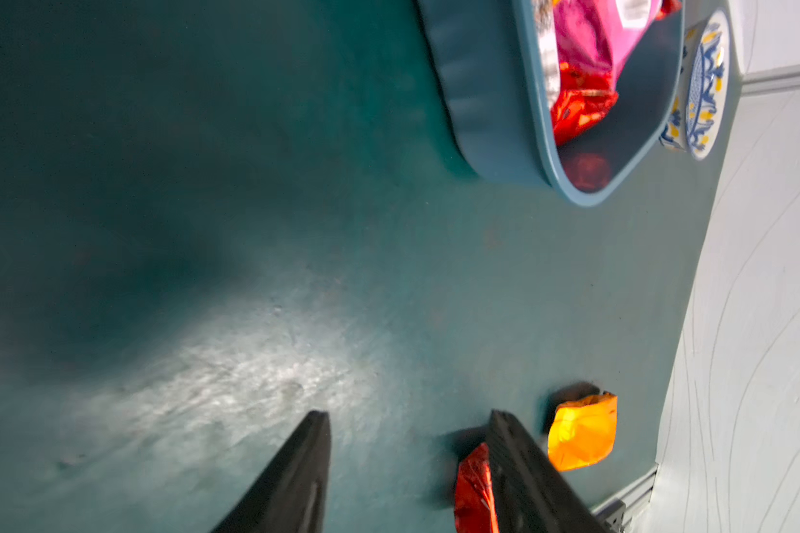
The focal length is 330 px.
Should the camera swing right or left to bring the orange tea bag at (582, 432) toward the centre of the view? right
Would shoving the orange tea bag at (582, 432) leftward bring it closer to the middle of the picture? yes
